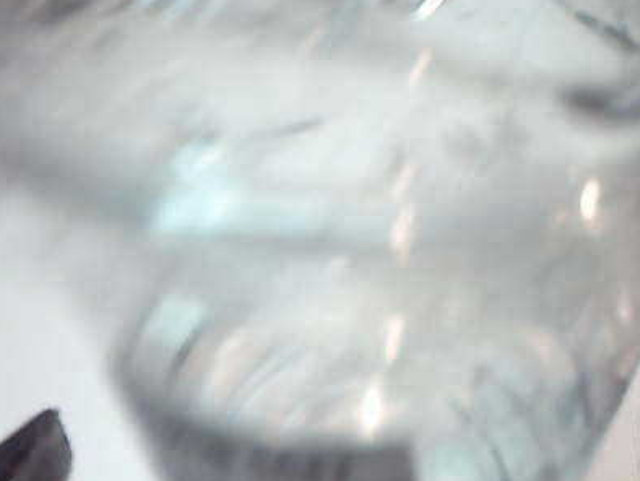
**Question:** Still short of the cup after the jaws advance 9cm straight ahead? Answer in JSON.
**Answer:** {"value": true}

